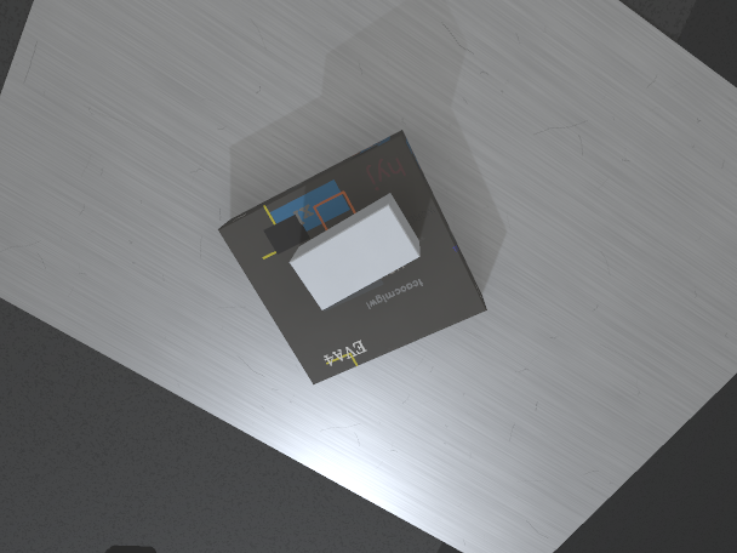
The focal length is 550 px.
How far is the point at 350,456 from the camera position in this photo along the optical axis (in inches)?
18.40

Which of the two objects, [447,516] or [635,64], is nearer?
[635,64]

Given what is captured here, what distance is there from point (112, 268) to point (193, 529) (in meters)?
0.255

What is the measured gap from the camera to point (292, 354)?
17.24 inches

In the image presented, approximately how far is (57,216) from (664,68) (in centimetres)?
43.1

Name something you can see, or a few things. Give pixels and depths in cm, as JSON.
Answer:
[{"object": "block", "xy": [356, 252], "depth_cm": 33.8}, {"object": "box", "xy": [378, 306], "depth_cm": 38.7}]

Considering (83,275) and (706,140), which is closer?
(706,140)

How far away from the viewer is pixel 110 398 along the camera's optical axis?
0.465m

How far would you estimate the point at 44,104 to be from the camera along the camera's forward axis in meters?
0.384

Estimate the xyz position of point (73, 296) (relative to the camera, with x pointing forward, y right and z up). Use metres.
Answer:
(0.434, -0.231, -0.016)

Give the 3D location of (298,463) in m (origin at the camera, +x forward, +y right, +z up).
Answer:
(0.475, -0.060, -0.161)

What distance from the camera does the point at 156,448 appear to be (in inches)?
18.89

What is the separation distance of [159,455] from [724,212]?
481 millimetres

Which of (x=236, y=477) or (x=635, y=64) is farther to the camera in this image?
(x=236, y=477)

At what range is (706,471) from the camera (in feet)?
4.016

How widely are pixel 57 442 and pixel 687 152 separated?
0.547m

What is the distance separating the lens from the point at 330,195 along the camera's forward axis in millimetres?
362

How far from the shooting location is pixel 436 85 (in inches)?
14.25
